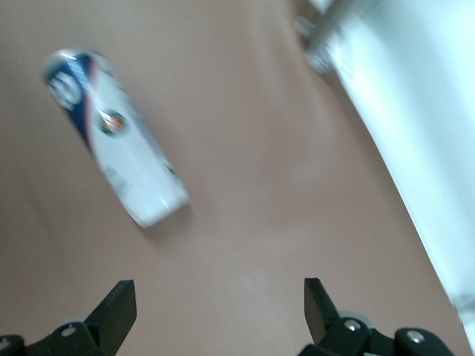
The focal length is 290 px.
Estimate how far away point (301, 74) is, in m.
0.454
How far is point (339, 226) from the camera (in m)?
0.440
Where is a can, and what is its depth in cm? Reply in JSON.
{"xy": [84, 87], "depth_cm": 31.1}
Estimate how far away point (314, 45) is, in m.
0.443
